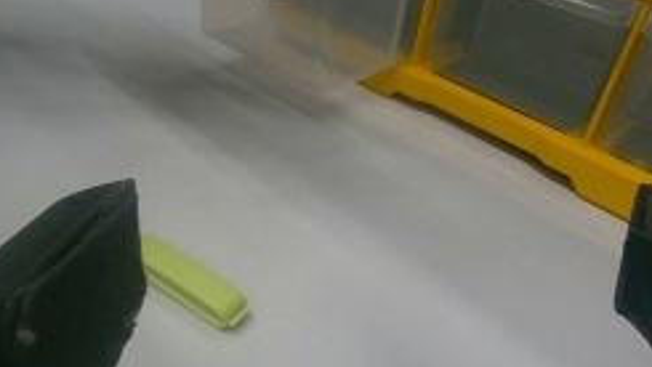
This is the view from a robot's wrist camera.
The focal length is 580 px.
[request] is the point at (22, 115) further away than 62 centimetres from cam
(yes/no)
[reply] No.
